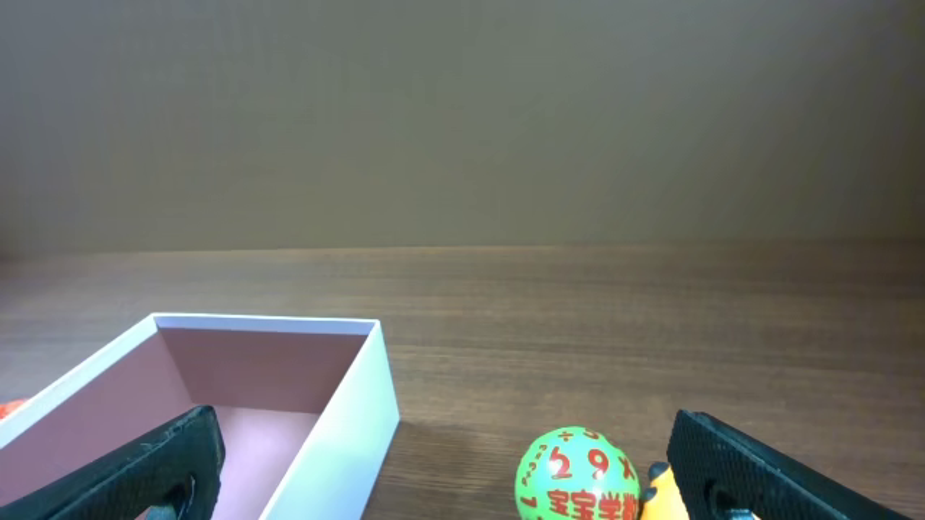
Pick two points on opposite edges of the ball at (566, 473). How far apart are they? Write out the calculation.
Physical size ≈ 6.1 cm
Edges: (516, 473), (636, 473)
Size in pixels = 636 - 516 = 120 px
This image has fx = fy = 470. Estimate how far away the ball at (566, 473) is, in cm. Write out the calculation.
Distance from the camera = focal length · physical size / size in pixels = 470 · 6.1 / 120 = 23.9 cm
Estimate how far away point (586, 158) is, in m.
0.572
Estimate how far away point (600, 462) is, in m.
0.231
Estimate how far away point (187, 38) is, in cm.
58.8
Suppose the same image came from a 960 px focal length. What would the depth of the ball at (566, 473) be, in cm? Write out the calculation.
Distance from the camera = focal length · physical size / size in pixels = 960 · 6.1 / 120 = 48.8 cm
